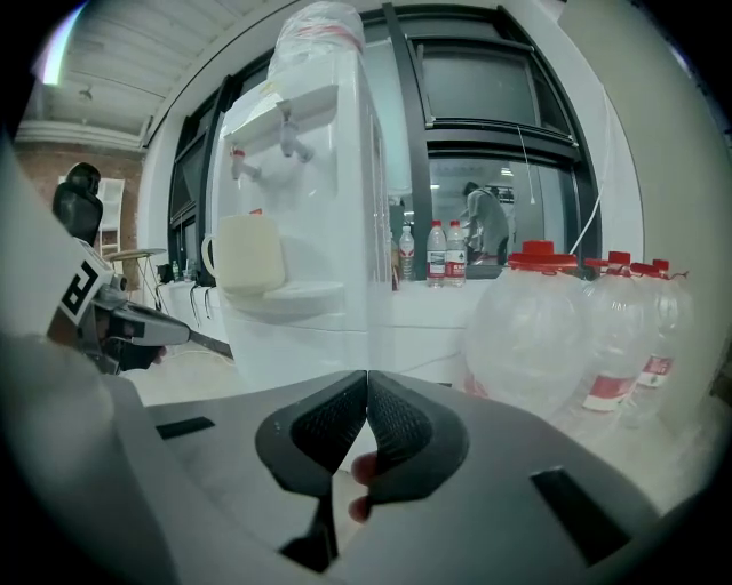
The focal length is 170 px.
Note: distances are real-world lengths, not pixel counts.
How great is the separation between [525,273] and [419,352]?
0.36m

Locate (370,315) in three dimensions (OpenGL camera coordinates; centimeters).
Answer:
(0.2, -3.8, -21.5)

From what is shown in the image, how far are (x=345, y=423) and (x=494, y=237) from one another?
972 mm

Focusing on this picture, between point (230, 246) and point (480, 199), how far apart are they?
3.207ft

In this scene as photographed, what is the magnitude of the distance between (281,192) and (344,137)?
12.8 cm

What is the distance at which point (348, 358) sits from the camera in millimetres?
221

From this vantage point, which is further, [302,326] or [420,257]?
[420,257]

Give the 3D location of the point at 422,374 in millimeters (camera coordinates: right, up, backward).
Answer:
(172, -280, -498)

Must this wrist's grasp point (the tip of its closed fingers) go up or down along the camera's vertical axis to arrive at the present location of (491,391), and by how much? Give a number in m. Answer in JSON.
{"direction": "down", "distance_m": 0.142}

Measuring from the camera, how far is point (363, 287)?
202mm

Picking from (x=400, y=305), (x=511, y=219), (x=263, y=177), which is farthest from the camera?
(x=511, y=219)

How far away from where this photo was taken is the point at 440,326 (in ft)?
1.53

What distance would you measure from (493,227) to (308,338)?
3.078 ft

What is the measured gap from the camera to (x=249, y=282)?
6.97 inches

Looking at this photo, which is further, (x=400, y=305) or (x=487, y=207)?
(x=487, y=207)

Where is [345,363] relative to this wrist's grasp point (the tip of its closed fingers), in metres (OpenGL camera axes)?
(-0.023, -0.054, -0.116)

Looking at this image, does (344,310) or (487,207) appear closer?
(344,310)

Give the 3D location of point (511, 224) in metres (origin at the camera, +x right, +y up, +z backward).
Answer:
(0.730, 0.310, -0.706)

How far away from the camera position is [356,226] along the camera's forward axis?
0.19 meters

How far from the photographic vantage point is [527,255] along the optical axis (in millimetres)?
205

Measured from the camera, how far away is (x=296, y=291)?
195mm

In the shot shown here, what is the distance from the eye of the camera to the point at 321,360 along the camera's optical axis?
0.759ft

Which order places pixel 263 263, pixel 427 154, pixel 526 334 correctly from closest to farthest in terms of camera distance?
pixel 263 263, pixel 526 334, pixel 427 154

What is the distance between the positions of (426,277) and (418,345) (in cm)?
30.8

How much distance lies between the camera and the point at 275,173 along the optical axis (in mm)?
235

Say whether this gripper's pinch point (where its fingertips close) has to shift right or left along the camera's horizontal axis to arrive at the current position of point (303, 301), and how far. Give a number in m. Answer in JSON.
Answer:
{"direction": "left", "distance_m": 0.071}

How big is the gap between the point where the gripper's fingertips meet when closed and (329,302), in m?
0.11
